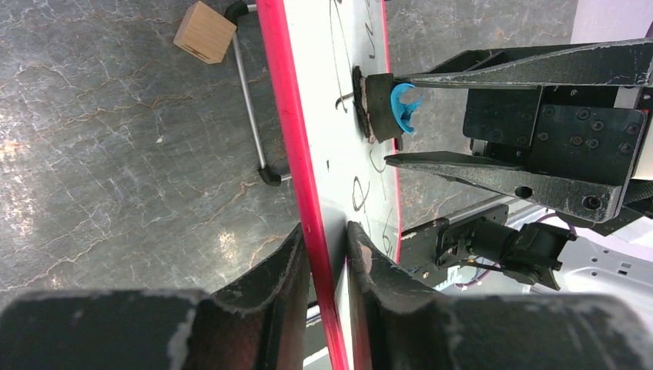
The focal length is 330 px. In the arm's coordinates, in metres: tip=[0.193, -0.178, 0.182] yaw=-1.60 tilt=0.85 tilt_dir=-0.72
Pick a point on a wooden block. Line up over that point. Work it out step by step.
Wooden block: pixel (205, 34)
Where the gripper would land: (210, 165)
Gap right in the picture ≈ -0.004 m
Gap up in the picture ≈ 0.100 m
Picture right, in the arm's axes = (cos(yaw), sin(yaw)) = (cos(-1.60), sin(-1.60)) = (-0.029, -1.000)
Picture up, in the arm's axes = (-sin(yaw), cos(yaw)) = (1.000, -0.029)
Move = gap right · picture right + gap up · picture up = -0.004 · (-0.029, -1.000) + 0.100 · (1.000, -0.029) = (0.100, 0.001) m
New position = tip + move = (0.193, -0.178) + (0.100, 0.001) = (0.293, -0.177) m
Distance to move = √(0.100² + 0.001²) = 0.100 m
Lined up before the move (within 0.02 m)? 0.100 ≥ 0.02, so no
